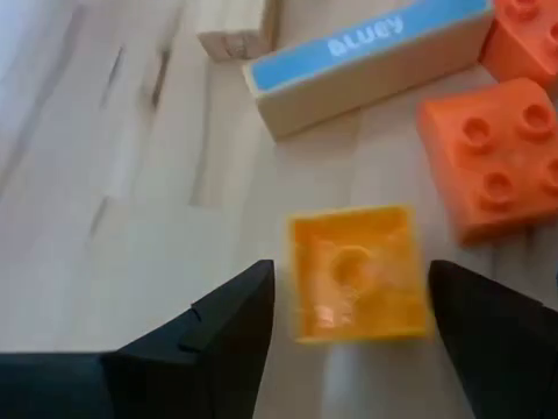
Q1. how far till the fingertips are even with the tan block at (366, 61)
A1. 0.8 in or so.

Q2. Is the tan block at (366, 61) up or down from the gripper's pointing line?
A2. You'd move up.

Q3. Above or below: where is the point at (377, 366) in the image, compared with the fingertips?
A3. The point at (377, 366) appears below the fingertips in the image.

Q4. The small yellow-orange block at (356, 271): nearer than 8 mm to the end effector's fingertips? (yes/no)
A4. No.

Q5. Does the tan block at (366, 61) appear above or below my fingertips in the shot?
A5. The tan block at (366, 61) appears above the fingertips in the shot.

